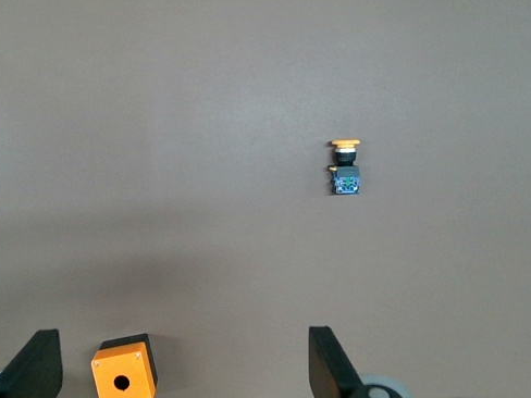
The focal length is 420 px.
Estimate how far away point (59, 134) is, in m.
0.617
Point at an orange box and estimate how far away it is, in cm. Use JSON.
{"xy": [124, 370], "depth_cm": 57.5}
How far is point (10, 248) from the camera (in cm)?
62.8
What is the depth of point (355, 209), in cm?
62.2
